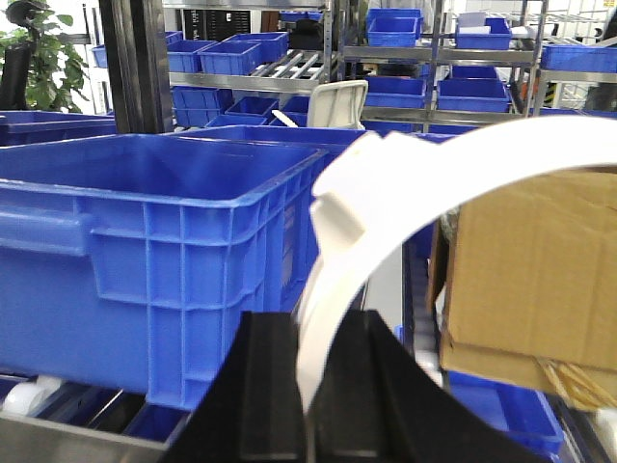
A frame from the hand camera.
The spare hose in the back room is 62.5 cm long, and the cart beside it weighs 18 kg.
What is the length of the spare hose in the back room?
62.5 cm
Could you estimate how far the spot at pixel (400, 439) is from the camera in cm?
About 7.3 cm from the camera.
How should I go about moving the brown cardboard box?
Support it from underneath with both sides held steady, so the cardboard doesn't bend or tear.
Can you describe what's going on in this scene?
A curved white object is held up in front of the camera by dark gripper fingers. Behind it are a big blue bin, a brown cardboard box and metal racks holding many more blue bins. It looks like a storage or warehouse area.
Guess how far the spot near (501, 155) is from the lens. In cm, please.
It's roughly 9.1 cm from the lens.
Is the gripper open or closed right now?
The dark fingers look closed, or nearly so, around the lower end of the curved white piece.
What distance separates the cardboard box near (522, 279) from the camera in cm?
39.9 cm.
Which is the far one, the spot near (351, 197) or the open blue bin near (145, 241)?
The open blue bin sits farther back.
